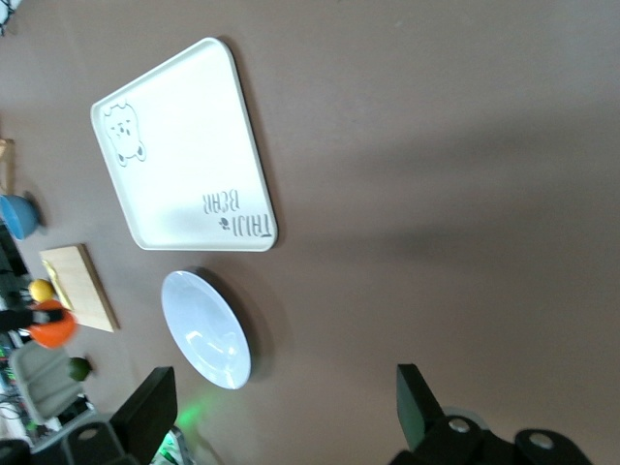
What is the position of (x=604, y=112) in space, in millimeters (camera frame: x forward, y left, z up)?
(252, -198, 82)

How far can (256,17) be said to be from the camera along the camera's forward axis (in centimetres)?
39.7

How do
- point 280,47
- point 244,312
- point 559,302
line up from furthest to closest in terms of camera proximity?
point 244,312, point 280,47, point 559,302

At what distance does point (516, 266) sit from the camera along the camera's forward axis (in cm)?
32.0

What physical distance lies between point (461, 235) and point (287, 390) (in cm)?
39.7

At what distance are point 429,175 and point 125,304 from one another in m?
0.81

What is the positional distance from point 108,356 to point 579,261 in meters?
1.23

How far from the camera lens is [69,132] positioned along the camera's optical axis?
76.3 centimetres

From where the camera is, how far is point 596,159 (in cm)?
26.2

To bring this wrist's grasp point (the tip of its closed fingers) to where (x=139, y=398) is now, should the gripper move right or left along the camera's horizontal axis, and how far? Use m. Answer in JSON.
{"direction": "left", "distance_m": 0.046}

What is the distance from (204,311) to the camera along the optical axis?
2.098ft

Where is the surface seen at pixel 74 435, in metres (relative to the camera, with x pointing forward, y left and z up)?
(0.100, 0.064, -0.055)

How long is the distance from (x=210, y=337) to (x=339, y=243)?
1.172ft

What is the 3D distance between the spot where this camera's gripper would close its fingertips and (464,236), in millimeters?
237

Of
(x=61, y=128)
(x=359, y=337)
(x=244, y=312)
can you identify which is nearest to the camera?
(x=359, y=337)

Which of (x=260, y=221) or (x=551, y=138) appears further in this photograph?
(x=260, y=221)

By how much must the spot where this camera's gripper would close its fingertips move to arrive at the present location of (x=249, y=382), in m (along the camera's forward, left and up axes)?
(0.496, 0.100, -0.202)

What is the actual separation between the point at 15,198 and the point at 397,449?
1152 millimetres

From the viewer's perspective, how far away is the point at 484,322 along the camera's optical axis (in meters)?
0.35

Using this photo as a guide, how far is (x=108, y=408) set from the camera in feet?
4.35

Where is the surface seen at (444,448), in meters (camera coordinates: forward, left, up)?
(0.094, -0.033, -0.054)

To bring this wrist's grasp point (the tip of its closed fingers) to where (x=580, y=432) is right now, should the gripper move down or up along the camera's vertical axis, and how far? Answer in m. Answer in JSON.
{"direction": "down", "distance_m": 0.118}

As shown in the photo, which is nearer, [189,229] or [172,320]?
[189,229]

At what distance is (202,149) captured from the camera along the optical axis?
514 mm

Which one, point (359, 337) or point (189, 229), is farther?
point (189, 229)

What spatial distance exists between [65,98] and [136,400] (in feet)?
2.63

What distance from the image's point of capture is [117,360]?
107.9cm
